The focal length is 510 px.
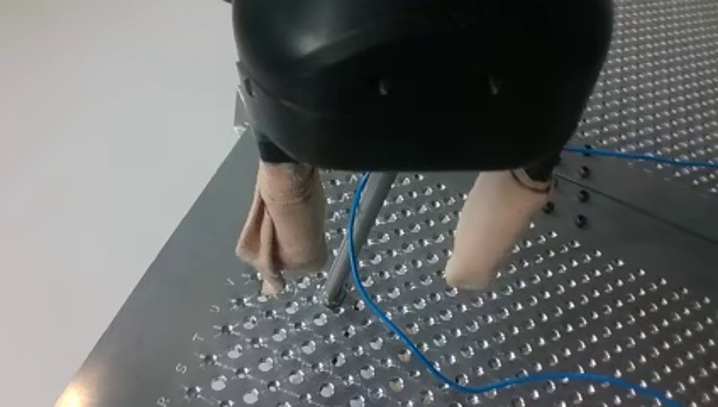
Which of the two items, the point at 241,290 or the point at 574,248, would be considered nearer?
the point at 241,290

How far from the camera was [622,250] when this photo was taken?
1.434 feet

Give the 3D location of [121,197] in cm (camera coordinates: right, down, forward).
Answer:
(-16.5, -1.5, 35.0)

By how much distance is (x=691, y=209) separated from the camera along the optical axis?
1.599 ft

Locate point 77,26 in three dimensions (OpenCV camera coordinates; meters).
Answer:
(-0.239, -0.160, 0.428)

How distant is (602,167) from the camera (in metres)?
0.489

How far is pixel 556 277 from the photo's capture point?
1.324 ft

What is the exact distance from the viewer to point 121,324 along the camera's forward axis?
305 millimetres

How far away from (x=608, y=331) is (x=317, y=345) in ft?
0.731

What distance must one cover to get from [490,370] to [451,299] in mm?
54

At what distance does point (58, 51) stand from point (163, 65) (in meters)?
0.078

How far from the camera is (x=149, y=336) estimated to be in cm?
30.5

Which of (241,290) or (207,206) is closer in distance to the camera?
(241,290)

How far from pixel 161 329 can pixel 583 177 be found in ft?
1.237

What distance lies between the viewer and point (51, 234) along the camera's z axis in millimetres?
325

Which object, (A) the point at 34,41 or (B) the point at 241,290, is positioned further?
(A) the point at 34,41

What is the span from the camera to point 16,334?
288mm

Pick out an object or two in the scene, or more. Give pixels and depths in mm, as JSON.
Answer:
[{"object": "post", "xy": [356, 238], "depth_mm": 280}]
